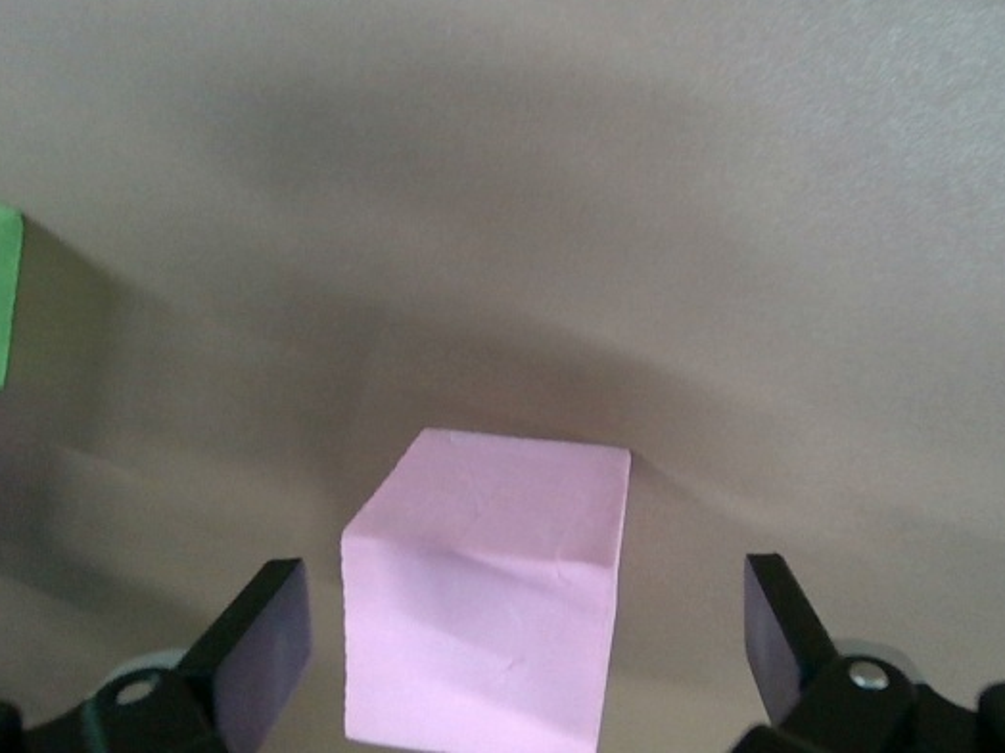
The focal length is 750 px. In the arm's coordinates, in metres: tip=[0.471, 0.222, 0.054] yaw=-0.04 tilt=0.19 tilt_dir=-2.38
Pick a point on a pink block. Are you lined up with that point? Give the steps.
Pink block: at (488, 610)
Going straight down, the gripper lands at: (529, 566)
Offset right in the image ≈ -0.007 m
Offset up in the image ≈ -0.005 m
Image right, in the arm's axes = (cos(yaw), sin(yaw)) = (cos(-0.04), sin(-0.04)) = (0.999, -0.040)
Image up, in the arm's axes = (-sin(yaw), cos(yaw)) = (0.040, 0.999)
Move = offset right · image right + offset up · image up = -0.007 · (0.999, -0.040) + (-0.005) · (0.040, 0.999) = (-0.007, -0.005) m
Goal = tip + move = (0.471, 0.222) + (-0.007, -0.005) = (0.464, 0.217) m
Distance to move = √((-0.007)² + (-0.005)²) = 0.009 m
Lined up (within 0.02 m)? 0.009 < 0.02, so yes
